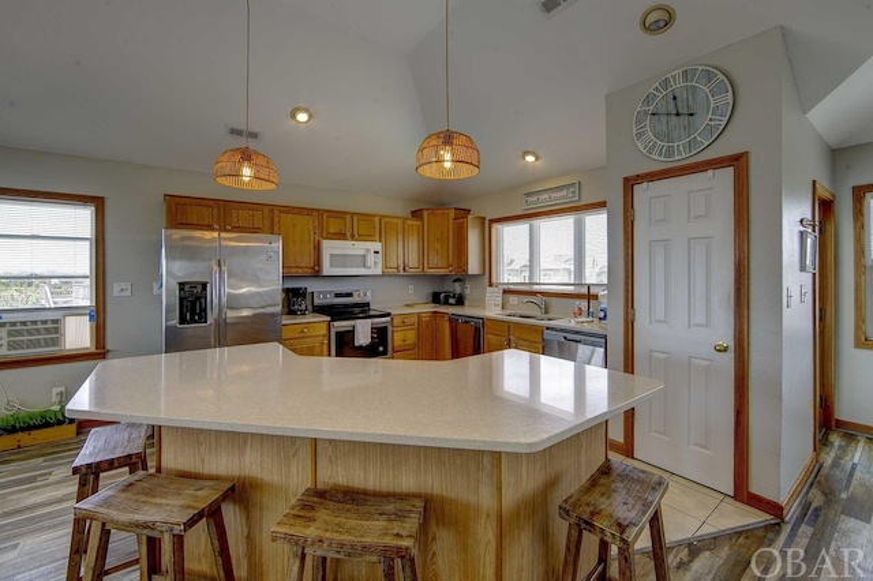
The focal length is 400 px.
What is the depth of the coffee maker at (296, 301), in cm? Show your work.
Edge pixels: (296, 286), (296, 315)
Real size ≈ 31.9 cm
Apparent size = 315 - 286 = 29 px
Distance from the camera = focal length * real size / apparent size = 400 * 31.9 / 29 = 440.0 cm
